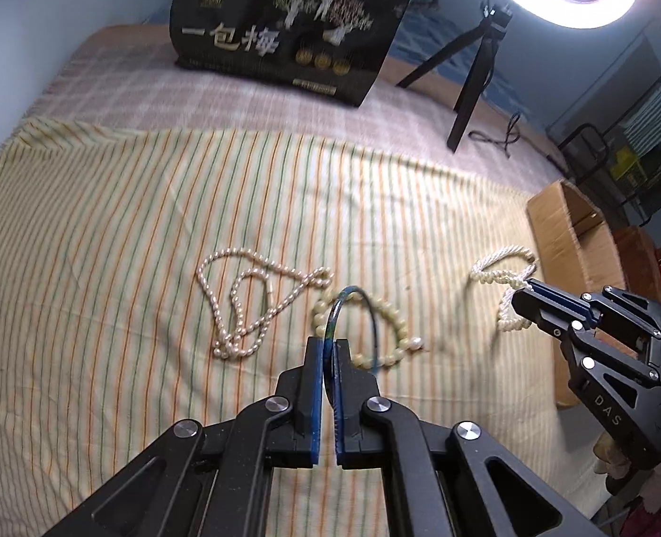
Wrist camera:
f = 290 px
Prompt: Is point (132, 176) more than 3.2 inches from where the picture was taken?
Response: Yep

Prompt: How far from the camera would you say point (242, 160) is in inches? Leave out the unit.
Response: 8.3

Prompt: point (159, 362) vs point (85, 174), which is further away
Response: point (85, 174)

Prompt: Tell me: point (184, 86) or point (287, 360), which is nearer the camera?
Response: point (287, 360)

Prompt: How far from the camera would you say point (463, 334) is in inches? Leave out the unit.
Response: 8.2

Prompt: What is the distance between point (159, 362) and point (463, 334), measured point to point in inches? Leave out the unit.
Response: 8.4

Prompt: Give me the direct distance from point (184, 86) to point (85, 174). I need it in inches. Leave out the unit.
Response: 5.4

